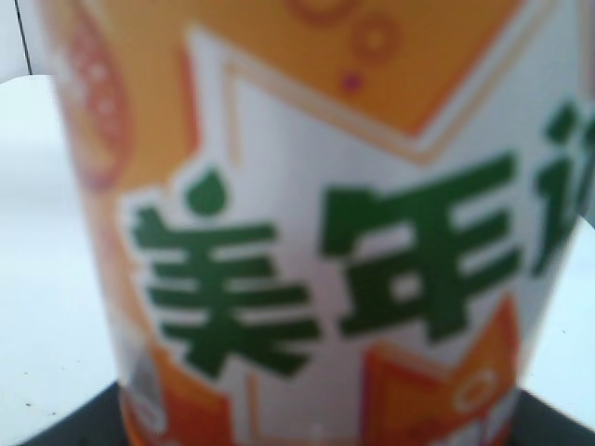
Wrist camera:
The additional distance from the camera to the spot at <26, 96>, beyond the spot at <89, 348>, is 12.7 inches.
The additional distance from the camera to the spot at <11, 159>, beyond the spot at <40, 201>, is 2.2 inches.
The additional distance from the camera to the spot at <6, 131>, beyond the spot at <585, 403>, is 9.3 inches.
